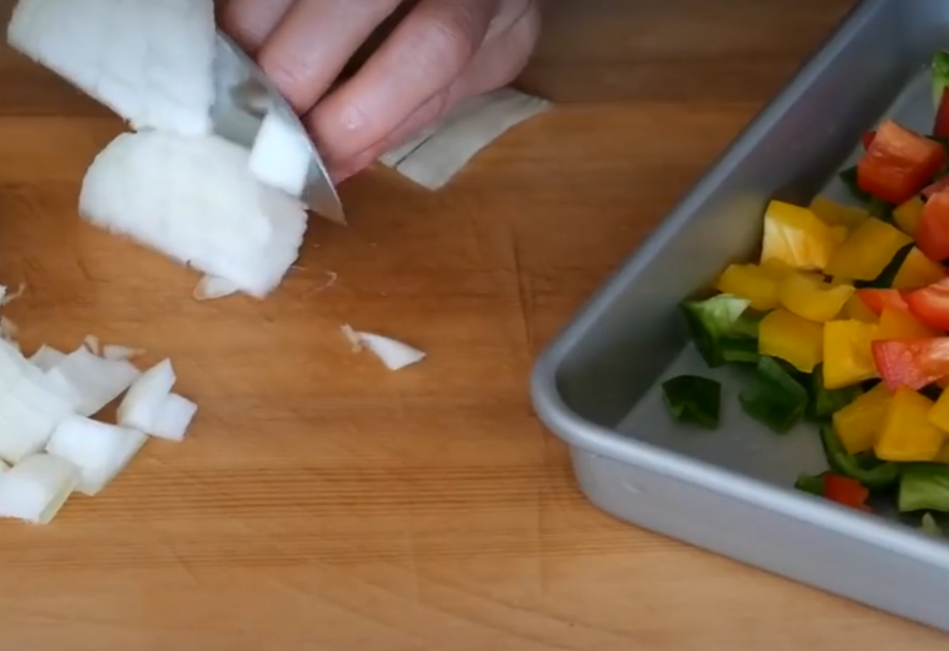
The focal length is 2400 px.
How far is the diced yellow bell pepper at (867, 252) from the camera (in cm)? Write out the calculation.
Edge pixels: (889, 223), (837, 276)
Physical size ≈ 2.1 cm
Size in the image = √((889 − 837)² + (276 − 223)²) = 74 px
Depth = focal length × physical size ÷ size in the image = 2400 × 2.1 ÷ 74 = 68.1 cm
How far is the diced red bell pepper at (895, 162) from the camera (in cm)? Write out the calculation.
Edge pixels: (917, 133), (881, 199)
Physical size ≈ 2.2 cm
Size in the image = √((917 − 881)² + (199 − 133)²) = 75 px
Depth = focal length × physical size ÷ size in the image = 2400 × 2.2 ÷ 75 = 70.4 cm
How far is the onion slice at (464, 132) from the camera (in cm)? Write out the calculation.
Edge pixels: (379, 158), (549, 103)
Physical size ≈ 5.5 cm
Size in the image = √((549 − 379)² + (158 − 103)²) = 179 px
Depth = focal length × physical size ÷ size in the image = 2400 × 5.5 ÷ 179 = 73.7 cm
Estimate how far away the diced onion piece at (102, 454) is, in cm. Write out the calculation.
Edge pixels: (131, 428), (77, 490)
Physical size ≈ 2.2 cm
Size in the image = √((131 − 77)² + (490 − 428)²) = 82 px
Depth = focal length × physical size ÷ size in the image = 2400 × 2.2 ÷ 82 = 64.4 cm
